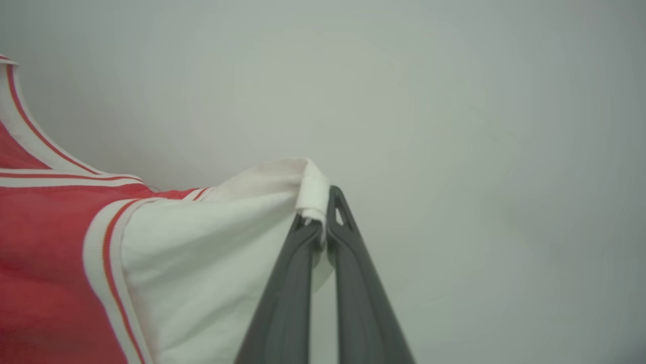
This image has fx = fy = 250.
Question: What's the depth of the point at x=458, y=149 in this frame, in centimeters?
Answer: 34.1

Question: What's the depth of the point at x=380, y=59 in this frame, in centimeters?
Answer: 31.6

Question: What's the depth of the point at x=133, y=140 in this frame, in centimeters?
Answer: 33.3

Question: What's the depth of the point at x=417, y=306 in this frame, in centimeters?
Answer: 42.6

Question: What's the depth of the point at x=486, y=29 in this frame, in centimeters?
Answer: 29.4

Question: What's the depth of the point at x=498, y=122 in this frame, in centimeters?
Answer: 32.4

